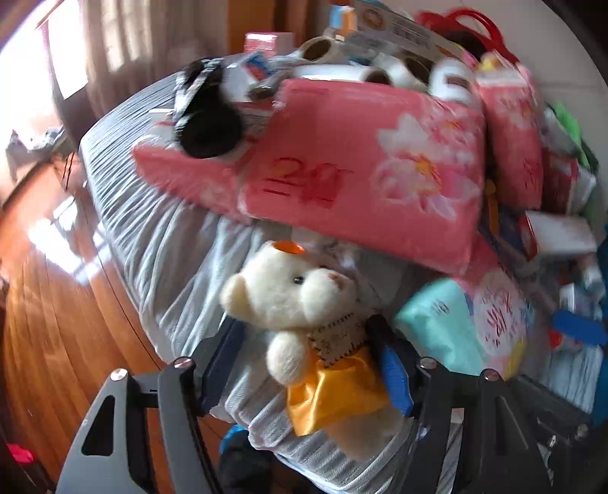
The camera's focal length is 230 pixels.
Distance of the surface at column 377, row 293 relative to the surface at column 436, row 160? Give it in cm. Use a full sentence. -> The distance separating the surface at column 436, row 160 and the surface at column 377, row 293 is roughly 7.7cm.
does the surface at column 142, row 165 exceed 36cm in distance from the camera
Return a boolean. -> False
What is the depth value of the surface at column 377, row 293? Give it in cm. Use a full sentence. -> The distance from the camera to the surface at column 377, row 293 comes out to 12.1cm.
